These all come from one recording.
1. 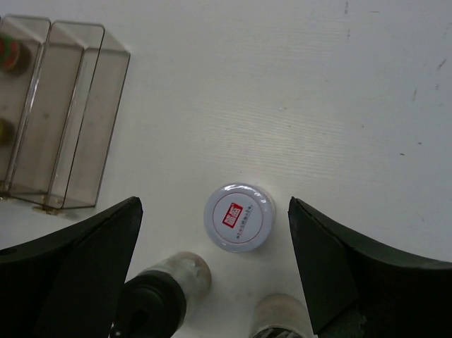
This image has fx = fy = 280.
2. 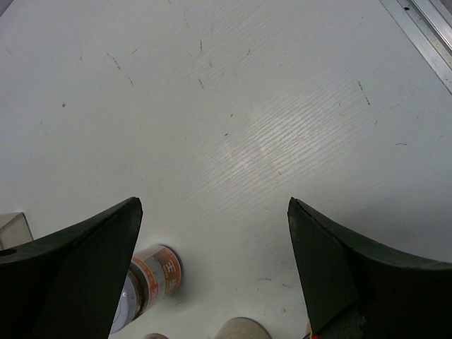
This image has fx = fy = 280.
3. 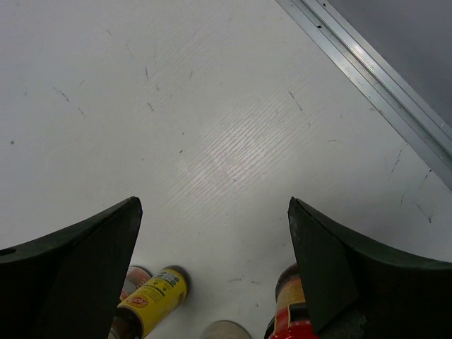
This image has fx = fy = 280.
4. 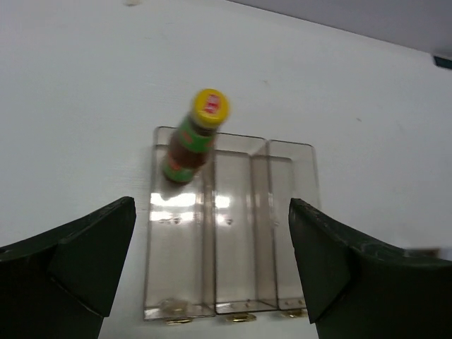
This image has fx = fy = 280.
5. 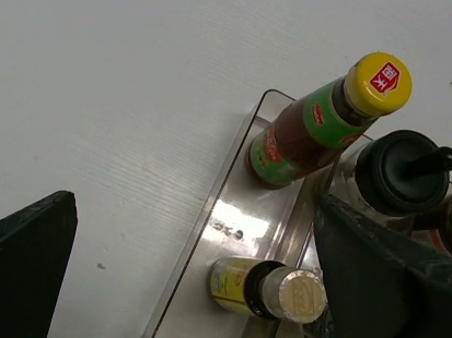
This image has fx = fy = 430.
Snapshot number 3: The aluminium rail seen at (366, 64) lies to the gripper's right.
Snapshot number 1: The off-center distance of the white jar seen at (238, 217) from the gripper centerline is 0.017 m to the right.
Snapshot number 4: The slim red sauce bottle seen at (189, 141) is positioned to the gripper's left.
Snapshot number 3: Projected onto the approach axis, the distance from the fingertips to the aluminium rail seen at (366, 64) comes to 0.200 m.
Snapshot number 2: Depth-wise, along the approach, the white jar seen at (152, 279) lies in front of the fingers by 0.011 m.
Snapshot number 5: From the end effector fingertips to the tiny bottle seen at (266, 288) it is 0.113 m.
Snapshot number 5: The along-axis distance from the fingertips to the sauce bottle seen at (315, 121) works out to 0.105 m.
